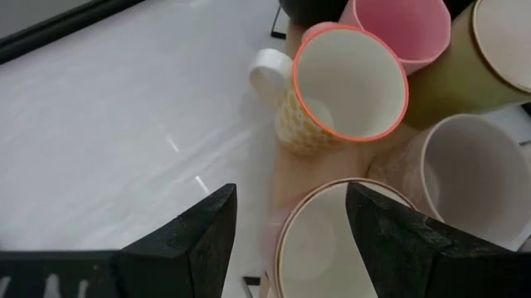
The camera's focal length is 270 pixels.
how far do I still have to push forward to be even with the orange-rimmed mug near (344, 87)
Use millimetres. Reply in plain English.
About 139 mm, forward only.
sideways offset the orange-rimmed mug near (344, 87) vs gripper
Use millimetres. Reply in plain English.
55 mm to the right to line up with the orange-rimmed mug near (344, 87).
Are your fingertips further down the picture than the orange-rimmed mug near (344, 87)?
Yes.
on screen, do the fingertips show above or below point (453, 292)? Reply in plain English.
In the image, the fingertips are above point (453, 292).
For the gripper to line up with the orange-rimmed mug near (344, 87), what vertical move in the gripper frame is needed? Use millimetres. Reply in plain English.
Move 29 mm up.
